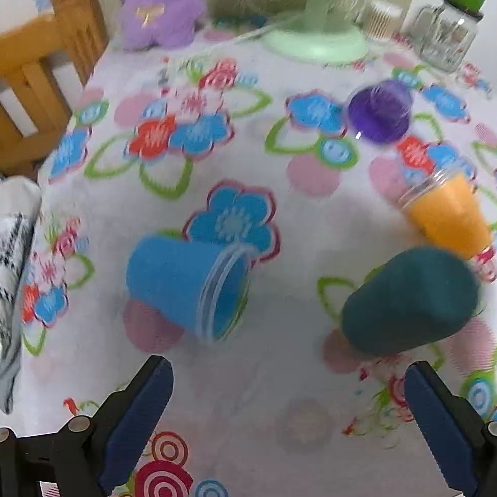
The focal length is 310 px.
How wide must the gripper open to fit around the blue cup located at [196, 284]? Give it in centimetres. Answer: 5.7
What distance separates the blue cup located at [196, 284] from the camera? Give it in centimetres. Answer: 18.5
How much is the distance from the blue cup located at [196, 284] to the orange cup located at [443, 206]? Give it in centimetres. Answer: 21.1
